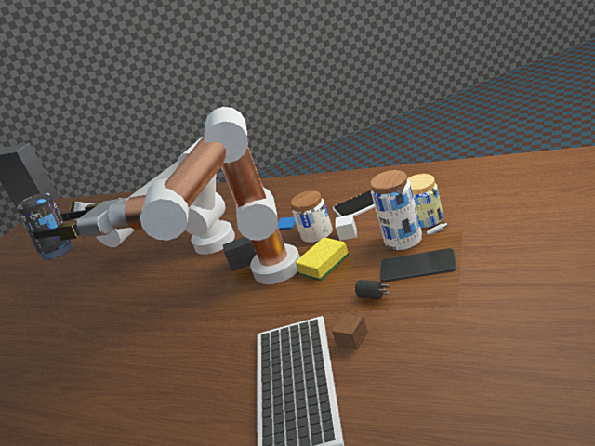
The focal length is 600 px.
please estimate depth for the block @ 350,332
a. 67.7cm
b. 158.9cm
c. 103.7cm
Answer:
c
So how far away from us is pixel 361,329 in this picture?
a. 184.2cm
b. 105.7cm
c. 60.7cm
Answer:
b
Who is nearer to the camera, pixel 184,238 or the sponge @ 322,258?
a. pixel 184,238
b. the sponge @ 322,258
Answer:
b
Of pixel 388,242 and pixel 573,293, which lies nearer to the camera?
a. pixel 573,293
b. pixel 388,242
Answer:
a
